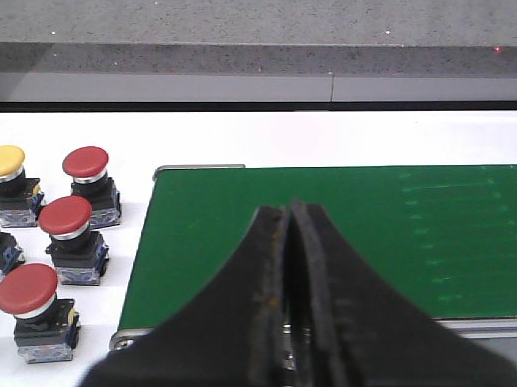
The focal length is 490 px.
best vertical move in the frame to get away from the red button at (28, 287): up
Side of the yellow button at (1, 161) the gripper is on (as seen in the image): right
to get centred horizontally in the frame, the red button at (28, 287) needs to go right.
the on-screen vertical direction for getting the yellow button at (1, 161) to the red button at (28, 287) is down
